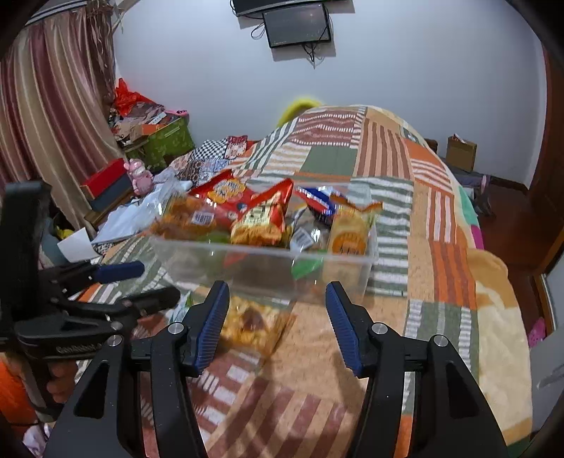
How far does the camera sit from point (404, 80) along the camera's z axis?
95.7 centimetres

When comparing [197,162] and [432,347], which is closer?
[432,347]

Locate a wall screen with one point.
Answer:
(298, 25)

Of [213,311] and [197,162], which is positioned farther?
[197,162]

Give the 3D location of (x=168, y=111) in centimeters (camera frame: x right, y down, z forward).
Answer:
(-94.2, -107.9, 152.4)

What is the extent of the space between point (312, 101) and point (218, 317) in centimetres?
153.6

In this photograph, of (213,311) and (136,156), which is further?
(136,156)

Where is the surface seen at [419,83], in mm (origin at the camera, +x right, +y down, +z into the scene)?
(933, -976, 924)

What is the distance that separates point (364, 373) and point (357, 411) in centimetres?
11.8

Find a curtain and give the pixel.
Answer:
[46,116]

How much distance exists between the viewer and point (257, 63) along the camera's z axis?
3.803ft

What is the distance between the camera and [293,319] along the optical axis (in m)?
0.21

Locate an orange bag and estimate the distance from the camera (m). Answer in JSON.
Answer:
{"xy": [187, 218], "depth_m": 0.240}

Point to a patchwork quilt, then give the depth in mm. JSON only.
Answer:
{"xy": [384, 165], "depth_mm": 393}

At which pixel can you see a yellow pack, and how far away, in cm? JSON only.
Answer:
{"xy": [348, 236], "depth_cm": 18.6}

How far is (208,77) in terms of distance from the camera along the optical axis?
128.8 cm

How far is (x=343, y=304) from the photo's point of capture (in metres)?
0.09

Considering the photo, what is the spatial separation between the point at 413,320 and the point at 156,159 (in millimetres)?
1697

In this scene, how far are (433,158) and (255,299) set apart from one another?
0.53m

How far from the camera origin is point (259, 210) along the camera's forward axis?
0.23 metres

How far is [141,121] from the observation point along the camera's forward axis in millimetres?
1432

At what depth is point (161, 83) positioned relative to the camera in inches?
53.58

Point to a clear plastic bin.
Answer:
[261, 264]
